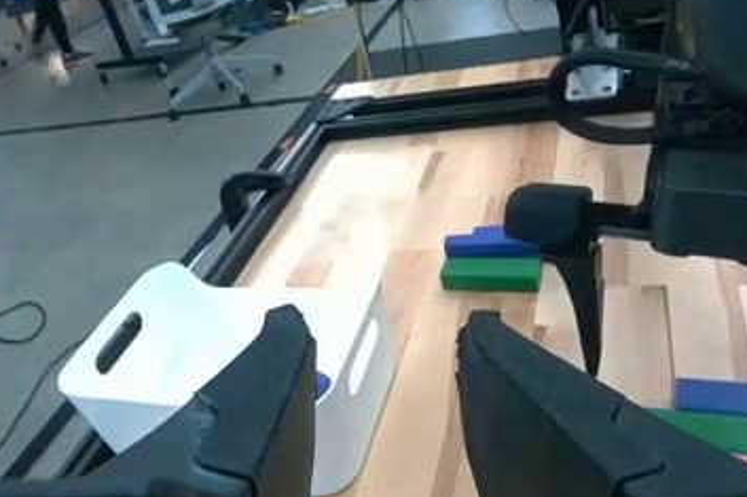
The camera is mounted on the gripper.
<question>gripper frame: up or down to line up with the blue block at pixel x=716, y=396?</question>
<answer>down</answer>
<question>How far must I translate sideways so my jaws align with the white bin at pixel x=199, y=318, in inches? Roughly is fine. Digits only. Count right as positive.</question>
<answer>-4</answer>
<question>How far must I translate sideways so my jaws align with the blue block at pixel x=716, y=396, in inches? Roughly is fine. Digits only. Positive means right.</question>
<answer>8</answer>
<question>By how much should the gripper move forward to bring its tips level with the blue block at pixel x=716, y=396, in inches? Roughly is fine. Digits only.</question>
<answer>9</answer>
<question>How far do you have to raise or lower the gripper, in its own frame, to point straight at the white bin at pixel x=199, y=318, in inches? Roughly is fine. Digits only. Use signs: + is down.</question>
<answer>8</answer>
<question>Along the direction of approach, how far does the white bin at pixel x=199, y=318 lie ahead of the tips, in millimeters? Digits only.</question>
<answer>383</answer>
